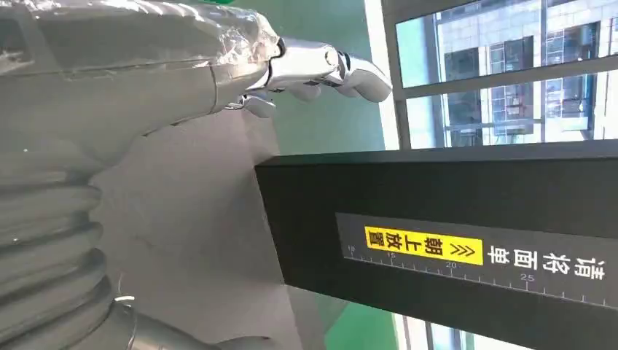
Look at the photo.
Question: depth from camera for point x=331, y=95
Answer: About 373 millimetres

